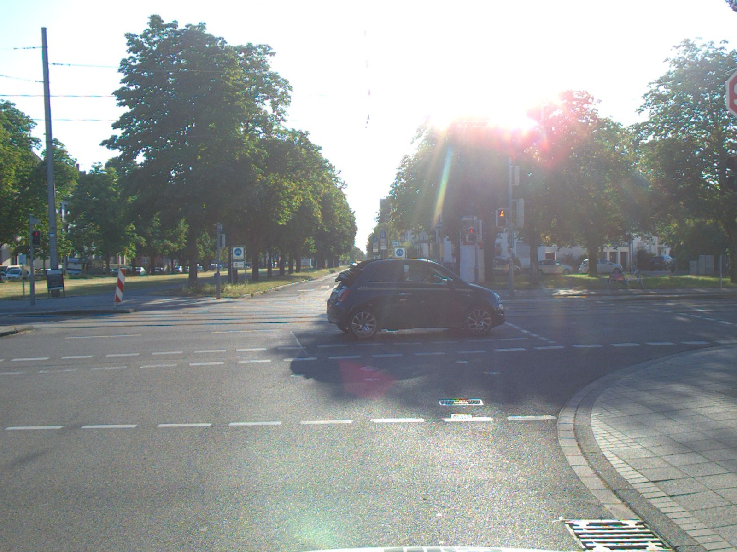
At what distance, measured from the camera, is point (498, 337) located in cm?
1410

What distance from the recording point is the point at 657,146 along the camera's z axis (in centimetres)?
3647

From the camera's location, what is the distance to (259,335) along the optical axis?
594 inches

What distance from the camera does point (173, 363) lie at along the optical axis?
453 inches

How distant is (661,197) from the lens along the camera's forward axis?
37.5 meters

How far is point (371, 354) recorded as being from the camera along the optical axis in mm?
12097

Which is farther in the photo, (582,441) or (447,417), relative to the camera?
(447,417)

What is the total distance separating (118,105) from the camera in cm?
3949

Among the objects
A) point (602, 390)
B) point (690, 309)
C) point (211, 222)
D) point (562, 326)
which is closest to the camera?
point (602, 390)

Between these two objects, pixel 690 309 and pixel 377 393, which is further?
pixel 690 309

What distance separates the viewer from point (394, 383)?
30.9ft

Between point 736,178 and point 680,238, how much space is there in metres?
26.2

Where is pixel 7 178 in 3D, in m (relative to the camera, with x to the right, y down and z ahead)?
(-27.70, -7.19, 58.53)

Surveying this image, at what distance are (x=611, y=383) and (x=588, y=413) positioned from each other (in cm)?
179

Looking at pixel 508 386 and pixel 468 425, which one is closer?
pixel 468 425

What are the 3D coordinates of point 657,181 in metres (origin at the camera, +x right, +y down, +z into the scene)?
(14.10, -4.41, 35.73)

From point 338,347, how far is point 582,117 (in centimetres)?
2490

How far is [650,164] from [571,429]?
34.7m

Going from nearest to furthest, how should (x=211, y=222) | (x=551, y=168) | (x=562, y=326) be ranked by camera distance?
1. (x=562, y=326)
2. (x=551, y=168)
3. (x=211, y=222)

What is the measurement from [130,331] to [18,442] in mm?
9944

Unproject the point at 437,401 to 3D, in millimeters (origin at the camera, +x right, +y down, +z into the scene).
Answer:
(767, 1336, 8284)

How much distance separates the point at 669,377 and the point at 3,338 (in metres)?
13.0

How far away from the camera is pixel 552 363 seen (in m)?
11.0
